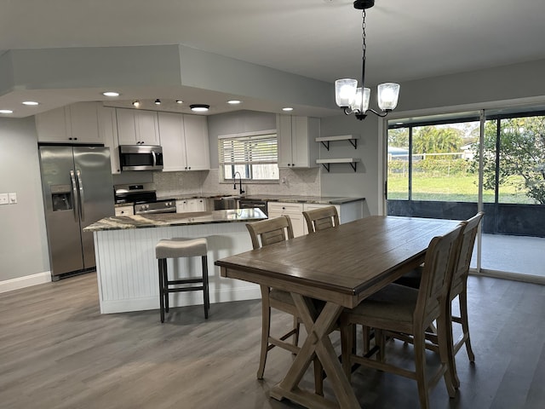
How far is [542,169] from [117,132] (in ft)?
18.3

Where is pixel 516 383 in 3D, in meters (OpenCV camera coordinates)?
(1.49, 1.10, 2.29)

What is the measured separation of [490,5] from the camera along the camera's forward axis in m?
2.52

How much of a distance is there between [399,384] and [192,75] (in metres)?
2.81

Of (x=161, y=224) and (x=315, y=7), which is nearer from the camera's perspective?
(x=315, y=7)

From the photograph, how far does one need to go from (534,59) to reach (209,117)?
4962mm

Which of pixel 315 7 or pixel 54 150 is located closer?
pixel 315 7

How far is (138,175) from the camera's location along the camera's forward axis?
625cm

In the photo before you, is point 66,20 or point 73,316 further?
point 73,316

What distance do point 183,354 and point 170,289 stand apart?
0.74 metres

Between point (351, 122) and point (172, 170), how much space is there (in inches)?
121

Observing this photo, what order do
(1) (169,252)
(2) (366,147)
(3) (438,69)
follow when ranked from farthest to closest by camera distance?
(2) (366,147) → (3) (438,69) → (1) (169,252)

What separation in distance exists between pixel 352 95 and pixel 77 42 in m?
2.18

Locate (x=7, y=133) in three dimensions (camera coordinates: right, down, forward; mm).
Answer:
(-3117, -836, 4414)

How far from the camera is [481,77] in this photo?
170 inches

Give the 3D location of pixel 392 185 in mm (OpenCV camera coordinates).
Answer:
(1660, -266, 5211)

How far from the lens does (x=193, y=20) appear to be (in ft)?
8.67

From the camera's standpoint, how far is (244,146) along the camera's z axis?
6629 millimetres

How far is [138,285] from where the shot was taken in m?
3.71

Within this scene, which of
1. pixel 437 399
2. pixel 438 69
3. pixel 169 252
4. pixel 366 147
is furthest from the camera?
pixel 366 147

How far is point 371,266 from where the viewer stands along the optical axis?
1971 millimetres

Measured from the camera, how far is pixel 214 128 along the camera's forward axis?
273 inches

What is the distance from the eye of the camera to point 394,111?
4949 millimetres
